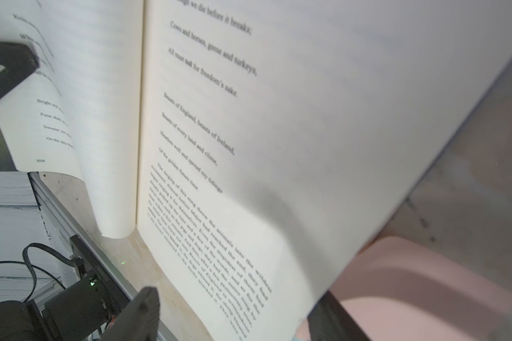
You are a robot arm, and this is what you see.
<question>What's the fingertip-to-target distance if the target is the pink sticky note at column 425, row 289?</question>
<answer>6.4 centimeters.</answer>
